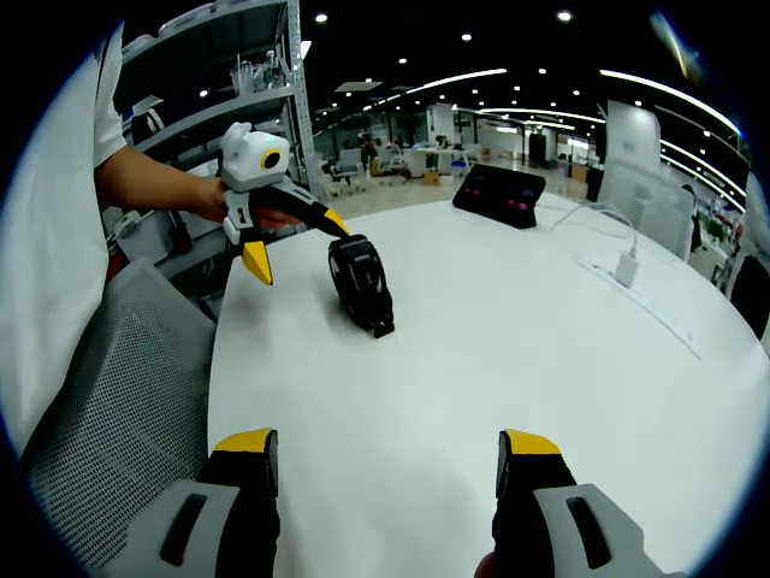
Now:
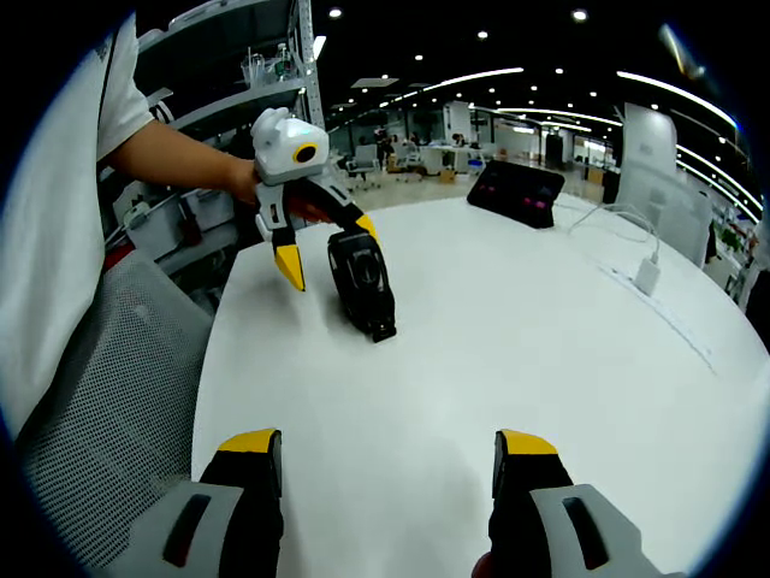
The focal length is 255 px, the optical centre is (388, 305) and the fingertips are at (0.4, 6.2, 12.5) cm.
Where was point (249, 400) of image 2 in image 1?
[261, 399]
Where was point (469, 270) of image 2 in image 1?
[458, 270]
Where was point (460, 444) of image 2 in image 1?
[458, 444]
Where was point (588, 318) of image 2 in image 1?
[571, 310]
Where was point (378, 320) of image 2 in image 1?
[378, 319]
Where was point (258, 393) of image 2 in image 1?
[268, 391]
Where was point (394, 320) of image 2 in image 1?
[392, 317]
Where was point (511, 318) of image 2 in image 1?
[499, 313]
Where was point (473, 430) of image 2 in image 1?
[470, 430]
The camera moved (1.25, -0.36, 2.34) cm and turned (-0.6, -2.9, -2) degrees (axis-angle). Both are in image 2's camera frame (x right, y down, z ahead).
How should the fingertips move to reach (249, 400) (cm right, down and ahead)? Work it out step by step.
Match in image 1: (261, 399)
Lens distortion: too large to triangulate
Estimated depth ≈ 19.6 cm
Right of the camera ≈ -12.7 cm
Down from the camera ≈ 8.6 cm
From the fingertips = (right, down, depth) - fingertips = (-12.7, 8.6, 19.6) - (0.4, 6.2, 12.5) = (-13.1, 2.4, 7.1) cm
Between the fingers? no
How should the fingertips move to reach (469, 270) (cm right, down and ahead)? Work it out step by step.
Match in image 1: (458, 270)
Lens distortion: small
With the camera's turn undone = (458, 270) rotated by (0.6, 2.9, 2) degrees = (473, 269)
Parallax in x = 473 - 469 = 4 px, too small to triangulate
Estimated depth ≈ 33.9 cm
Right of the camera ≈ 11.2 cm
Down from the camera ≈ -4.9 cm
From the fingertips = (right, down, depth) - fingertips = (11.2, -4.9, 33.9) - (0.4, 6.2, 12.5) = (10.8, -11.1, 21.4) cm
Between the fingers? no
